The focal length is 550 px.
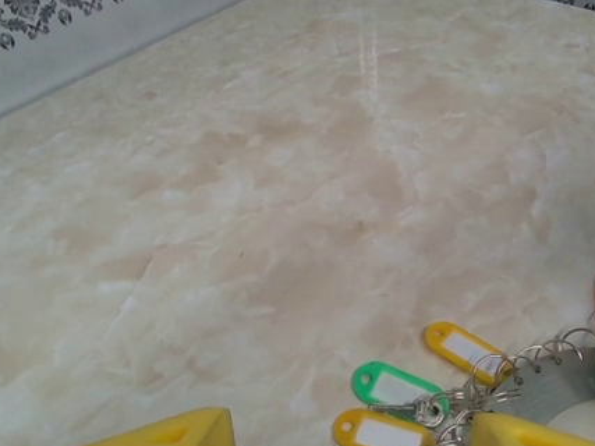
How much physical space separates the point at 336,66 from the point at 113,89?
0.681 feet

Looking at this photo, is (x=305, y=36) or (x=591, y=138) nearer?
(x=591, y=138)

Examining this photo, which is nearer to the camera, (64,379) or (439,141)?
(64,379)

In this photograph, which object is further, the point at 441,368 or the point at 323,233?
the point at 323,233

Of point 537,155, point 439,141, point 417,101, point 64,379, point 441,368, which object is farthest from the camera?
point 417,101

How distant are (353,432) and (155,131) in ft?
1.012

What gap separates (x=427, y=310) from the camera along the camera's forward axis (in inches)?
11.90

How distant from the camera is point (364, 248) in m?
0.343

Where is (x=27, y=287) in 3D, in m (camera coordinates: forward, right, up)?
(0.358, -0.169, -0.041)

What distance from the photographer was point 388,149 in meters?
0.412

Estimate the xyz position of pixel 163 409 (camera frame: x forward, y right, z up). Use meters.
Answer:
(0.283, -0.068, -0.095)

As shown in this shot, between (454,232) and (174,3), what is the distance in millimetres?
447

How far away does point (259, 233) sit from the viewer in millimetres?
365

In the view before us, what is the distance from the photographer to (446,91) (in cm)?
45.8

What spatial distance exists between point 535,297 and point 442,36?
321 millimetres

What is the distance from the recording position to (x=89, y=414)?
0.286 metres

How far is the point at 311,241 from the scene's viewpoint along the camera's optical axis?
353 millimetres

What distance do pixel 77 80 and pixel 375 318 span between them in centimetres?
41.5

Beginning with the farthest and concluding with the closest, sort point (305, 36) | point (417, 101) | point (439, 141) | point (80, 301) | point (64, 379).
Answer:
point (305, 36) → point (417, 101) → point (439, 141) → point (80, 301) → point (64, 379)

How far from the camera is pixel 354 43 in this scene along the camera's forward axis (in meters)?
0.536

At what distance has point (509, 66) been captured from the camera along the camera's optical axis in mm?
476

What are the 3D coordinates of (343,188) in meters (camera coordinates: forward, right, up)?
(0.386, 0.033, 0.024)

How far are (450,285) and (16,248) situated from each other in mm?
288
